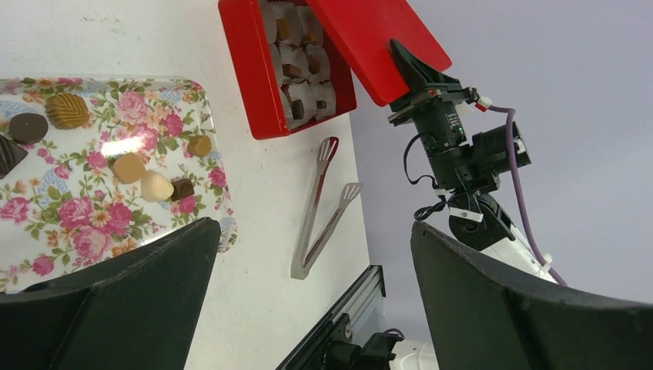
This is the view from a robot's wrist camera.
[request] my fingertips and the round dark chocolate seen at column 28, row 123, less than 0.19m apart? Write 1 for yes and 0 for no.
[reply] 0
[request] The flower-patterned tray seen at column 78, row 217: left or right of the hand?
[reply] Left.
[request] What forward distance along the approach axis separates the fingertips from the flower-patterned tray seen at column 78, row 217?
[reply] Around 0.083m.
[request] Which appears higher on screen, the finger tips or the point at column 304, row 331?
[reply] The finger tips.
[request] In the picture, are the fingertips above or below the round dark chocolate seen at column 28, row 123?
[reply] Below.
